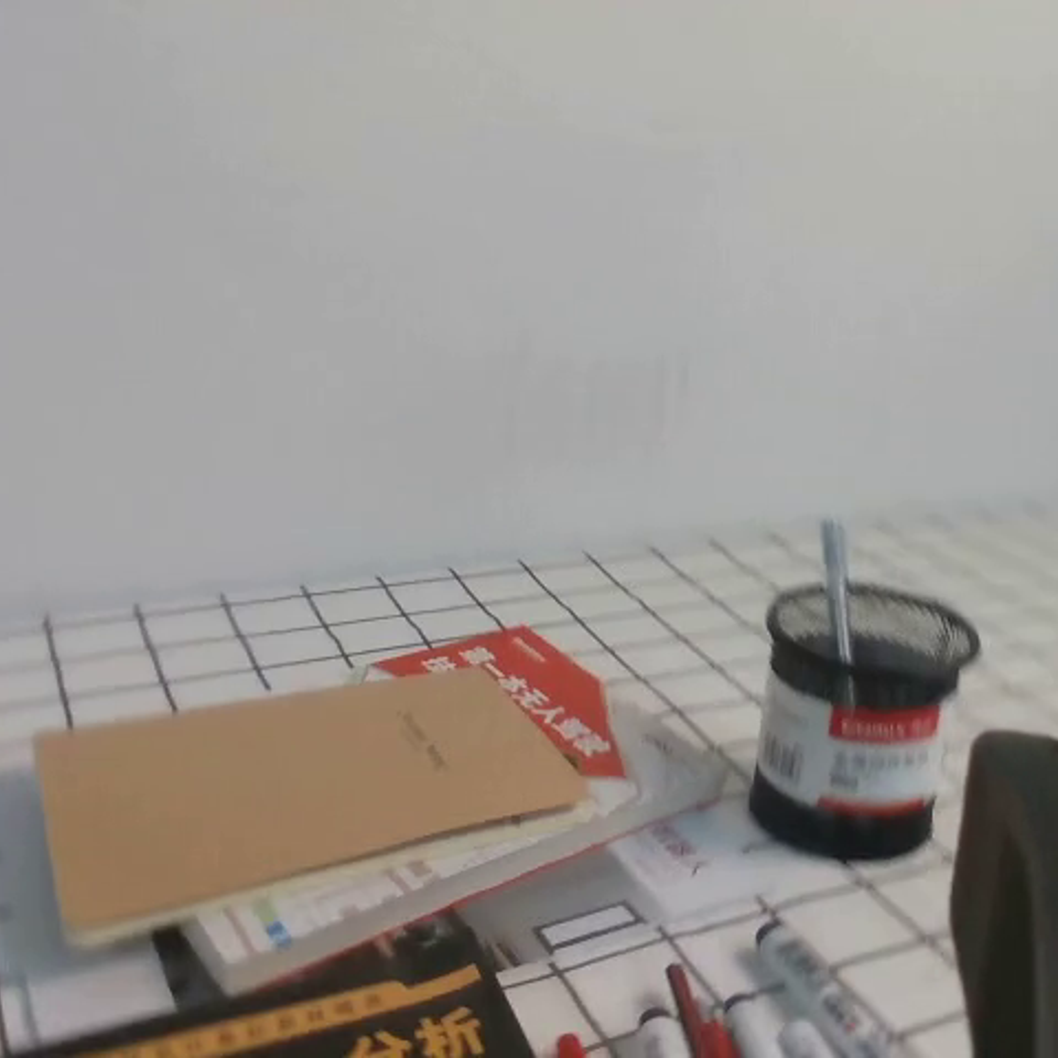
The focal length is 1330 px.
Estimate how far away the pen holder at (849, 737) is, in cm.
58.9
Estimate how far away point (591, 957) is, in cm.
50.3
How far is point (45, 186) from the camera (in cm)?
63.1
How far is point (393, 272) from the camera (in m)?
0.72
